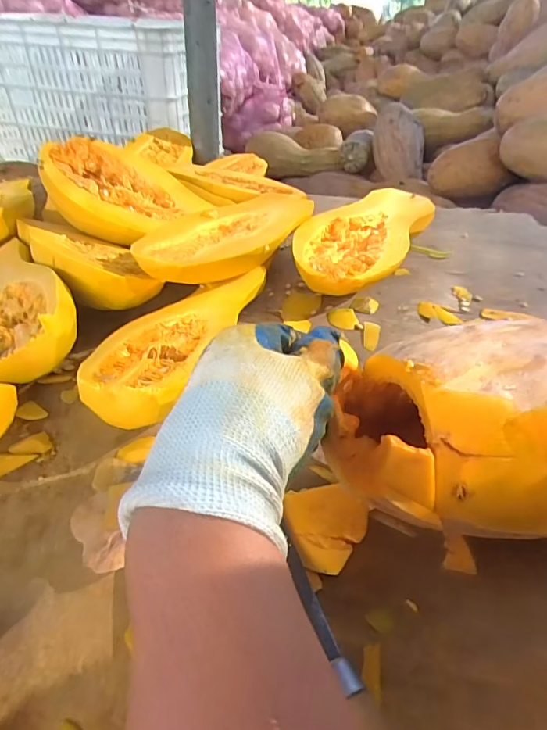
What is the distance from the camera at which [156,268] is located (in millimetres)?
412

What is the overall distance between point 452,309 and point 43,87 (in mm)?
1053

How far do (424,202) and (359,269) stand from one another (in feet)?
0.896

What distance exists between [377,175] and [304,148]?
353 millimetres

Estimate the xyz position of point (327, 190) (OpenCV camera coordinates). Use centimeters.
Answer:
(18.5, -59.5, 148.3)

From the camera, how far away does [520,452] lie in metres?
0.237

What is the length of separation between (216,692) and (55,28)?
118.5 cm

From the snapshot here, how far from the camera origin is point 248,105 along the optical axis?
2.112m

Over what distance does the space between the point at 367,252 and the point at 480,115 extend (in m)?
1.339

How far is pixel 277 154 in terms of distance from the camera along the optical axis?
1.639 m

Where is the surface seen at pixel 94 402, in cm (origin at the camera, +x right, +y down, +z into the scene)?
(-13.3, 2.8, 32.2)

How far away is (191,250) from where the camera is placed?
0.446 metres

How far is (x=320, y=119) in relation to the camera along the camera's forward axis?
1.909m

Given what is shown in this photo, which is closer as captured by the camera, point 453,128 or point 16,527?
point 16,527

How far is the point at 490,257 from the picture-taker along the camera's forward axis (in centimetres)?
67.8

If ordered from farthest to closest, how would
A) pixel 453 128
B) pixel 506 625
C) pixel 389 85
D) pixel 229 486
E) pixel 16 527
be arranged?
pixel 389 85, pixel 453 128, pixel 16 527, pixel 506 625, pixel 229 486

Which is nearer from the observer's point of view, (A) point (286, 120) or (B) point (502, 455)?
(B) point (502, 455)

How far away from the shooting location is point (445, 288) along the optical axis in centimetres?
60.1

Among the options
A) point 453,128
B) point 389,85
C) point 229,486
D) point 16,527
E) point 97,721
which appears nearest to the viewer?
point 229,486

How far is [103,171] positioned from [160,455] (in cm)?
60.2

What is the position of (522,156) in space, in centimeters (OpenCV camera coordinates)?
(54.9, -46.0, 96.1)

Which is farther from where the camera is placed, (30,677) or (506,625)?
(506,625)

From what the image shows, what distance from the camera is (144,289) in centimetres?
43.0
